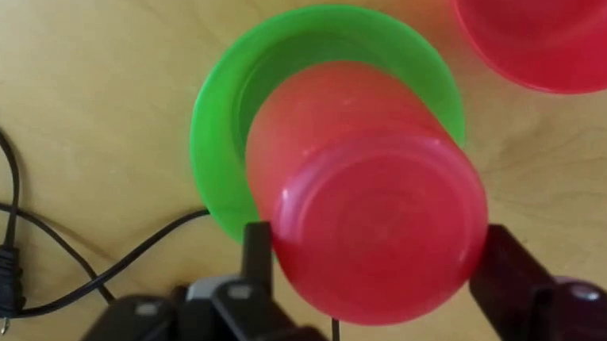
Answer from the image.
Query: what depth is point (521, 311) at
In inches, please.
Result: 5.4 in.
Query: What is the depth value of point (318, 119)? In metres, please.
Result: 0.161 m.
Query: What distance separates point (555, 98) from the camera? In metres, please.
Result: 0.307 m.
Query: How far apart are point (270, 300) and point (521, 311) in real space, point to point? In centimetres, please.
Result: 5.9 cm.
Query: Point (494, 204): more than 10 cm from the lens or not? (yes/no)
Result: Yes.
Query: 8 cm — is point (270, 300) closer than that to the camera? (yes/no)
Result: No.
